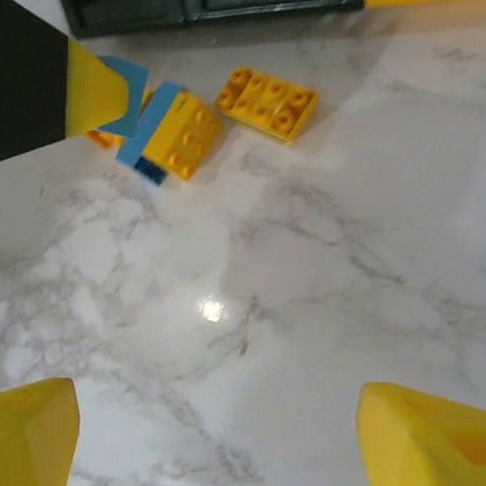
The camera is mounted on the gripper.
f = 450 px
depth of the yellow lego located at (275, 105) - 269 millimeters
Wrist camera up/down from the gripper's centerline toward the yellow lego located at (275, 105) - Up
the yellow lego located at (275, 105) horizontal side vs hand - Right
